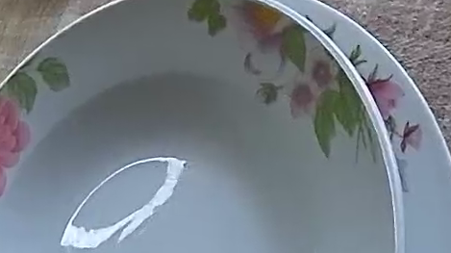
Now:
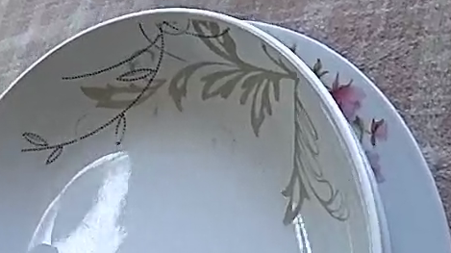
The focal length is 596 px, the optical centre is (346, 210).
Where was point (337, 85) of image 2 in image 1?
[373, 77]
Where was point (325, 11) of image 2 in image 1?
out of view
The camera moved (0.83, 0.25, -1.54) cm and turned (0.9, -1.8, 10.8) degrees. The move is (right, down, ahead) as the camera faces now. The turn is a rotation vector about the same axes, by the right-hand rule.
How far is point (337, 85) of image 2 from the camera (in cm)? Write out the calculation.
In image 1: (373, 77)
Lens distortion: small
Corrected for the turn = (373, 77) rotated by (-0.9, 1.8, -10.8) degrees = (367, 82)
Disparity in x = 367 − 337 = 30 px
Pixels from centre = 367 − 346 = 21 px
Depth = (focal length × move right − pixels from centre × move ahead) / disparity = (596 × 0.83 − 21 × (-1.54)) / 30 = (494.68 − (-32.34)) / 30 = 527.02 / 30 = 17.6 cm
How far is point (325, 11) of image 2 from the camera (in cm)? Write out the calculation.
In image 1: out of view, so can't triangulate
Depth by eye ≈ 21.2 cm
